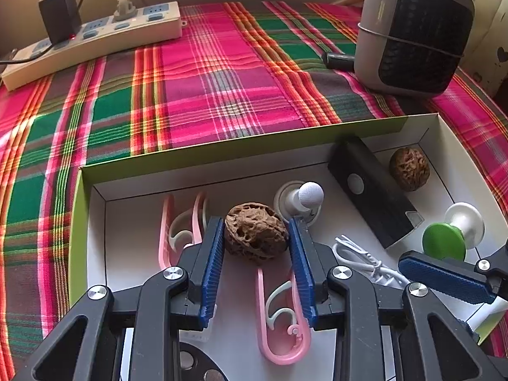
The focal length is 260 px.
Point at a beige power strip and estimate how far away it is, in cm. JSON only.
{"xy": [98, 42], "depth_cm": 22.8}
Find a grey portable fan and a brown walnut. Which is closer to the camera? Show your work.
Grey portable fan: at (414, 30), depth ≈ 16.3 cm
Brown walnut: at (256, 234), depth ≈ 10.4 cm
Comparison: 10.4 < 16.3
Answer: brown walnut
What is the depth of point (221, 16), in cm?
31.1
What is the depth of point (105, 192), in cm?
12.7
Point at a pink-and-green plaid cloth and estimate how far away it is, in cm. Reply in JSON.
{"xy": [193, 84], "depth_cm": 20.8}
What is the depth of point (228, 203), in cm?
14.1
